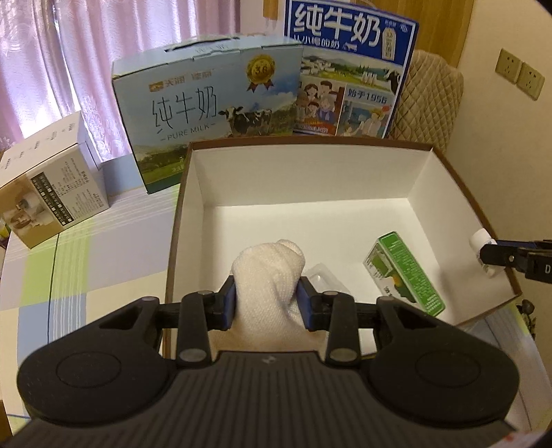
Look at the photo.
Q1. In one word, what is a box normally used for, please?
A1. Storage

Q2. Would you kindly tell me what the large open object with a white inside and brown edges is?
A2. It is an open box.

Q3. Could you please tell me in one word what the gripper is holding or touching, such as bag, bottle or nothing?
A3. Bag

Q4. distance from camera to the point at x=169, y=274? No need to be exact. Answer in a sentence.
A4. From the lens, the point at x=169, y=274 is about 18 cm away.

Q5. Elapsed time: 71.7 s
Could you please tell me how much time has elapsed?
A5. 71.7 s

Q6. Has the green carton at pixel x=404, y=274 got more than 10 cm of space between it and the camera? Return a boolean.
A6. true

